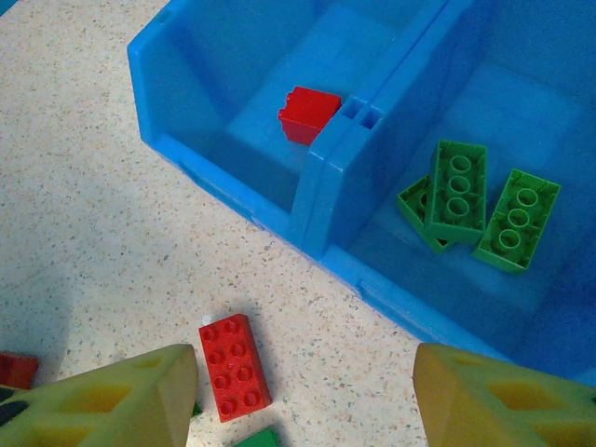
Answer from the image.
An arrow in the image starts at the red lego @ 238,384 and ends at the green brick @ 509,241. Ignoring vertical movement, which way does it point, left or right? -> right
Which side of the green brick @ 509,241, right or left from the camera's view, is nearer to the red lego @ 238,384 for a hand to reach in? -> left
